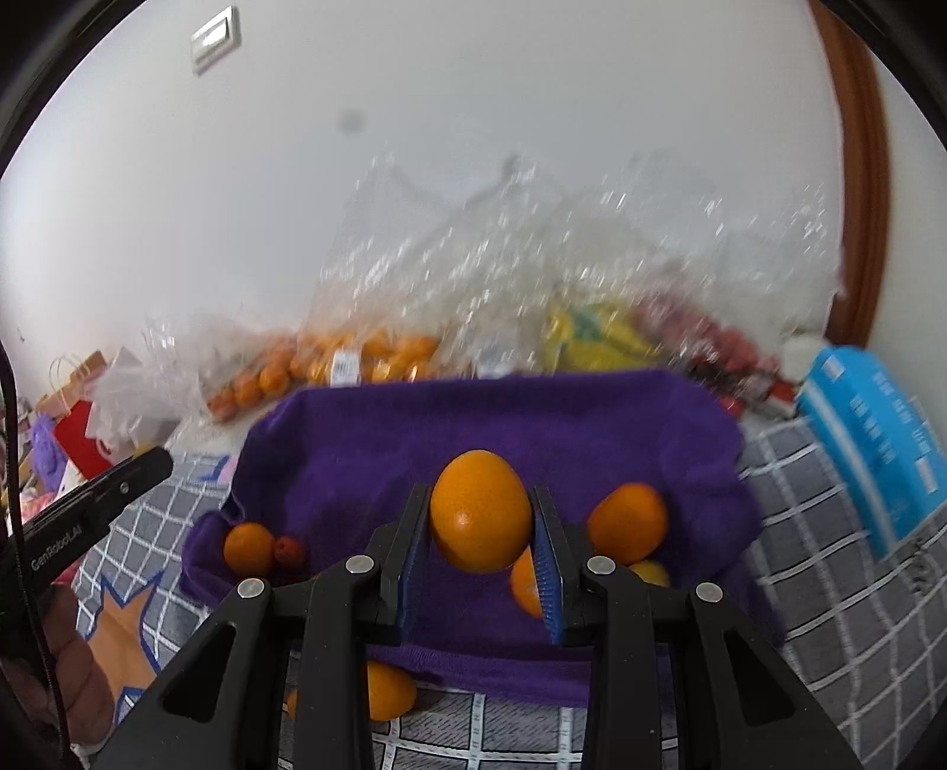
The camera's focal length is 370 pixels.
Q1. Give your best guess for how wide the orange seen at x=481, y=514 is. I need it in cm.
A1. around 3.1 centimeters

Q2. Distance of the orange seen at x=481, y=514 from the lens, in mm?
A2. around 98 millimeters

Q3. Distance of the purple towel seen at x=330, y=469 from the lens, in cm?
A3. around 28.0 centimeters

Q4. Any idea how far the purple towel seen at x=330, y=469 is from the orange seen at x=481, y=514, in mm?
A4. around 221 millimeters

